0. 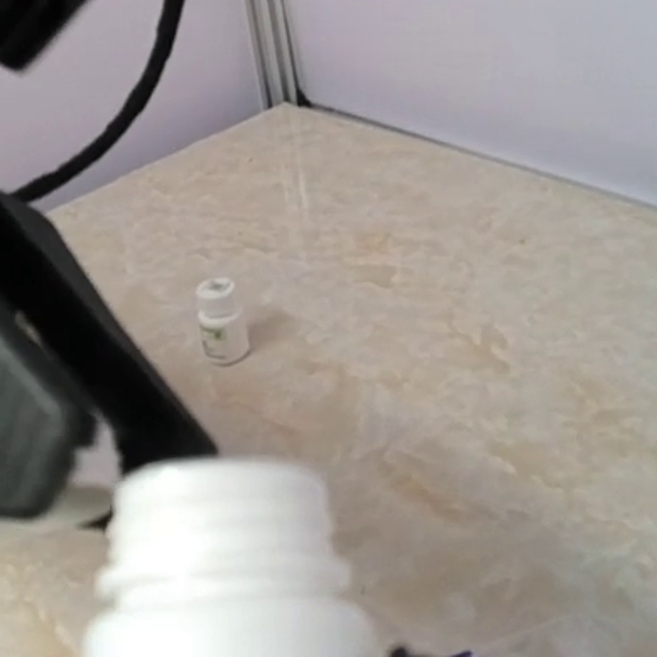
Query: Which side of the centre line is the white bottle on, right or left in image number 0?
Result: left
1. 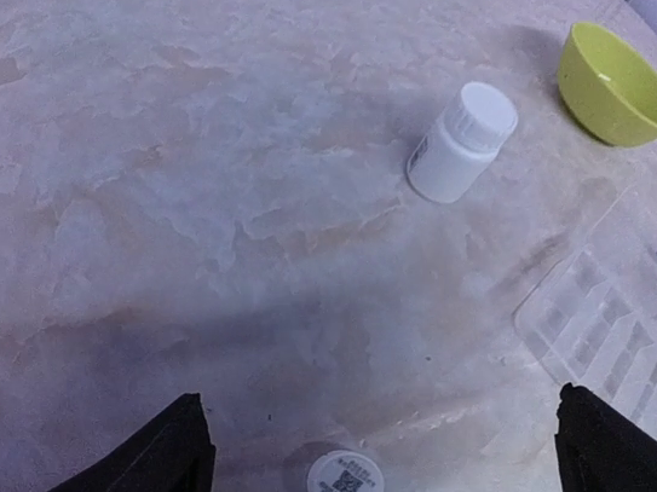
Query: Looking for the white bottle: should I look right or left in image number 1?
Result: right
